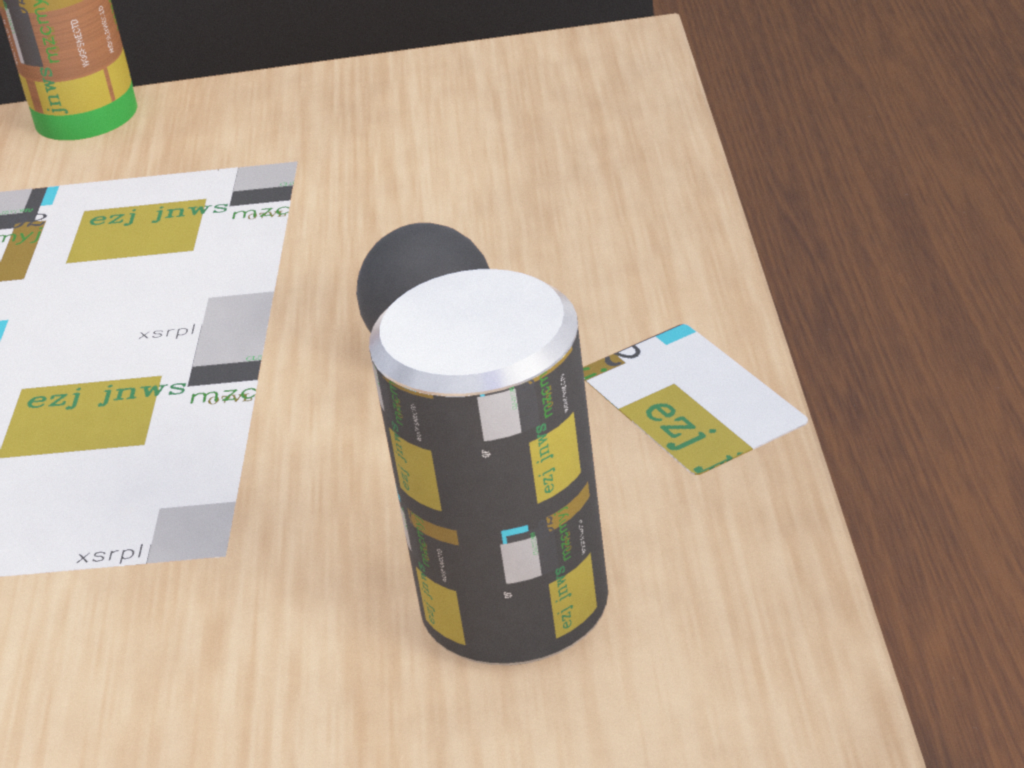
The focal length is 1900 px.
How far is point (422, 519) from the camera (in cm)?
61.0
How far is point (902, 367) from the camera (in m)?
1.994
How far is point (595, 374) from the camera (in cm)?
76.9
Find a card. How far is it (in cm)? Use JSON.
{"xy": [692, 398], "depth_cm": 74.9}
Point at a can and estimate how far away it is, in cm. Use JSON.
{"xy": [493, 463], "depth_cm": 58.5}
